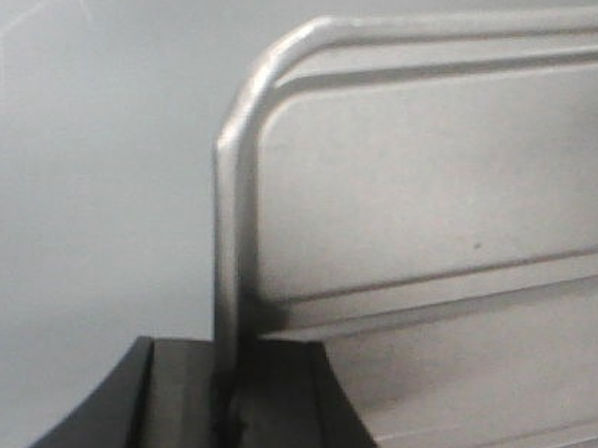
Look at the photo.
Which of the two, pixel (368, 338) or pixel (253, 373), is further from the camera?
Pixel (368, 338), by depth.
Compute the depth of pixel (570, 38) in camera coordinates.
Its depth is about 0.137 meters.
Could you check if pixel (247, 348) is closer to the camera than 0.21 meters? Write 1 for yes and 0 for no.
1
Give me the direct distance from pixel (368, 338) to pixel (253, 373).
I get 0.045 meters.
